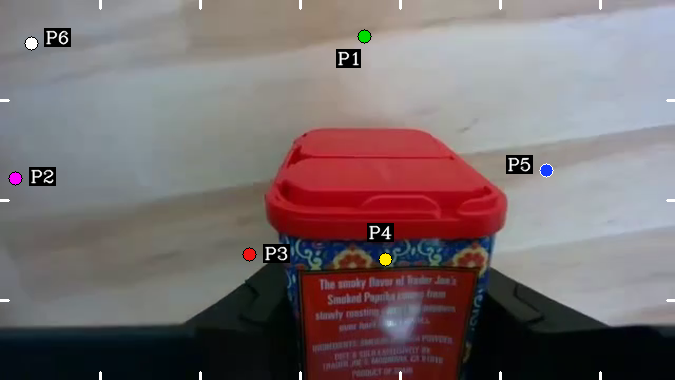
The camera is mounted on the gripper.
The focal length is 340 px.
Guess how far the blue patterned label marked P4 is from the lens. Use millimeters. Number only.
61
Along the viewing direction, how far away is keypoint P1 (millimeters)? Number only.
111
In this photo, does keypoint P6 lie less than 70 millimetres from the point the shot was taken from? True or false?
False.
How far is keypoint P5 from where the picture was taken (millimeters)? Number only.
135
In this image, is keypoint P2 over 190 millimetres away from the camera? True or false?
False.
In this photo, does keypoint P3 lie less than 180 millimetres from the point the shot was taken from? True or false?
True.
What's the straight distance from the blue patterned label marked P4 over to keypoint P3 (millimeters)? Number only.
86
